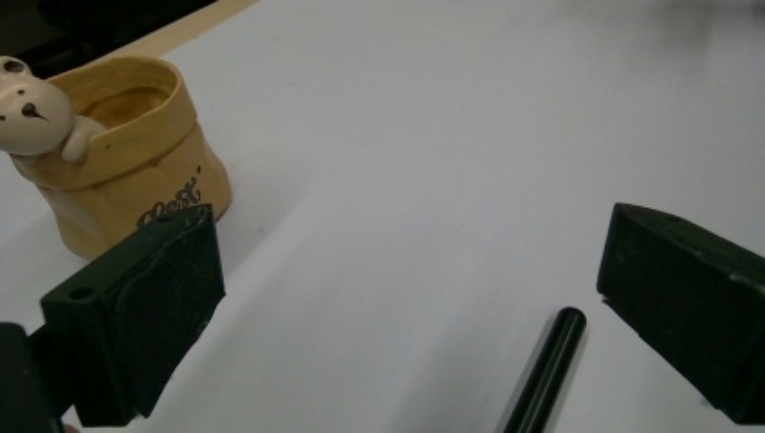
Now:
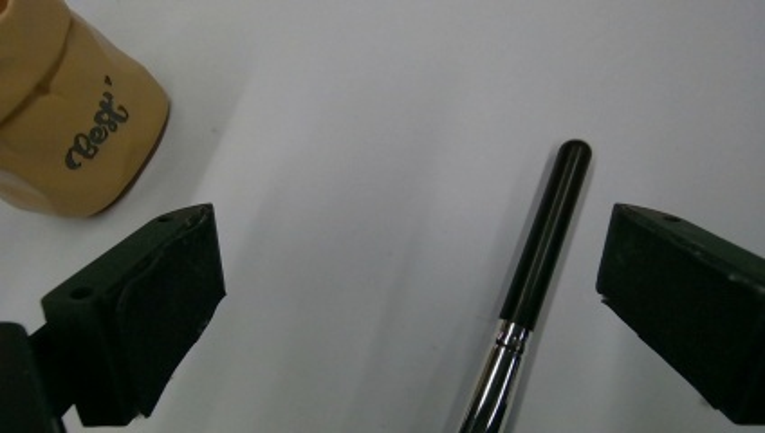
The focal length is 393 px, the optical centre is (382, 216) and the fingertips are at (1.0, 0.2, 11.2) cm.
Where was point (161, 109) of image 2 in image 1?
[224, 201]
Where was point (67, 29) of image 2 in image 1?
[190, 128]
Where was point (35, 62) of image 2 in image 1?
[159, 143]
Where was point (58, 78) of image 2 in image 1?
[167, 158]
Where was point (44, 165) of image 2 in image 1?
[120, 218]
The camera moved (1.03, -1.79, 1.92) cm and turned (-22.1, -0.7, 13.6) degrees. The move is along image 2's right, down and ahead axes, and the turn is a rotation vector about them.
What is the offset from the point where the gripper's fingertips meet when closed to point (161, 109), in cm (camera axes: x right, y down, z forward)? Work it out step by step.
Same point in image 1: (224, 201)
Lens distortion: small
Without the rotation = (224, 201) rotated by (22.1, 0.7, -13.6) degrees = (200, 83)
Parallax in x = 200 - 161 = 39 px
Pixels from centre = 200 - 382 = -182 px
Depth = (focal length · move right - pixels from centre · move ahead) / parallax = (393 · 1.03 - (-182) · 1.92) / 39 = (404.79 - (-349.44)) / 39 = 754.23 / 39 = 19.3 cm
Right of the camera ≈ -11.0 cm
Down from the camera ≈ -5.3 cm
Offset = (right, down, depth) - fingertips = (-11.0, -5.3, 19.3) - (1.0, 0.2, 11.2) = (-12.0, -5.5, 8.1) cm
Between the fingers? no
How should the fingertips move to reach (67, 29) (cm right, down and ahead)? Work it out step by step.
Same point in image 1: (190, 128)
Lens distortion: small
Without the rotation = (190, 128) rotated by (22.1, 0.7, -13.6) degrees = (129, 7)
Parallax in x = 129 - 67 = 62 px
Pixels from centre = 129 - 382 = -253 px
Depth = (focal length · move right - pixels from centre · move ahead) / parallax = (393 · 1.03 - (-253) · 1.92) / 62 = (404.79 - (-485.76)) / 62 = 890.55 / 62 = 14.4 cm
Right of the camera ≈ -11.7 cm
Down from the camera ≈ -6.9 cm
Offset = (right, down, depth) - fingertips = (-11.7, -6.9, 14.4) - (1.0, 0.2, 11.2) = (-12.7, -7.1, 3.2) cm
Between the fingers? no
